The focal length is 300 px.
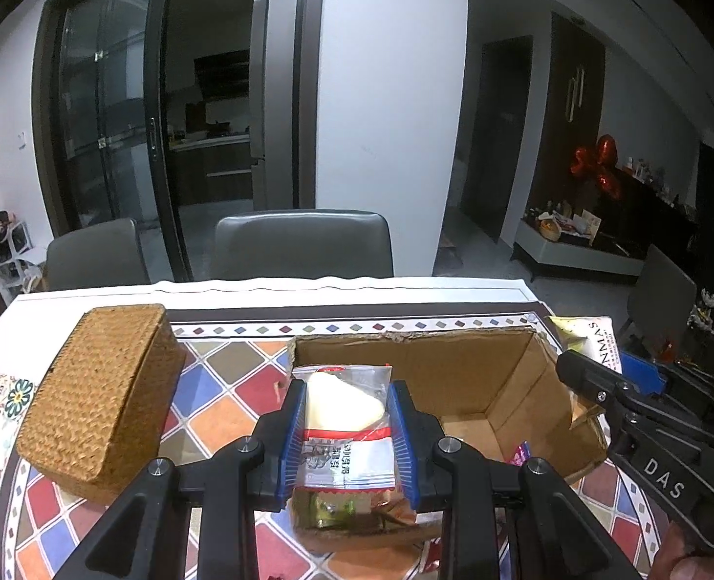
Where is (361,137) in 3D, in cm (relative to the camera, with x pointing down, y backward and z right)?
(-61.6, -109.9, 2.1)

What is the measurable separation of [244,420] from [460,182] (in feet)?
11.533

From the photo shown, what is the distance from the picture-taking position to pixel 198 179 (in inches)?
109.31

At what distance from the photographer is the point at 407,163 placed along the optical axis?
118.4 cm

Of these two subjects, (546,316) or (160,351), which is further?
(546,316)

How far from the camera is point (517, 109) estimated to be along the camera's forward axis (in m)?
2.063

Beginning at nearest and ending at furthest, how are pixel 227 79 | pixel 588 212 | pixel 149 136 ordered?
pixel 149 136 < pixel 588 212 < pixel 227 79

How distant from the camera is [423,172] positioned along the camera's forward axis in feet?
3.983

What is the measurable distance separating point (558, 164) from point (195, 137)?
11.775 feet

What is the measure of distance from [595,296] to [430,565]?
2777mm

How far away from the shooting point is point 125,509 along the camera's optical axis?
40 millimetres

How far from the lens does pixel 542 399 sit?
235mm

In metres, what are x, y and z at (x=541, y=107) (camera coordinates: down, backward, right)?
(-1.461, -1.709, 1.450)

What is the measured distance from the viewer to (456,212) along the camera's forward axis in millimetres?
3266

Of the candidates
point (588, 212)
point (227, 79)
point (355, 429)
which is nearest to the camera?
point (355, 429)

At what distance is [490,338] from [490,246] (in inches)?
103.24

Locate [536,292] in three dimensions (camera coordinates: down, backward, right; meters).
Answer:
(-0.001, -1.961, 1.339)

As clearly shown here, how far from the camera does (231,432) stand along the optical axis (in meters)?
0.295

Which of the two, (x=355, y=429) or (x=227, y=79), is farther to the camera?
(x=227, y=79)

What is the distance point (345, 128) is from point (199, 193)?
2.483 metres

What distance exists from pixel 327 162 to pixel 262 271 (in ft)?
2.461

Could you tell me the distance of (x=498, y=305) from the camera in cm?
54.8
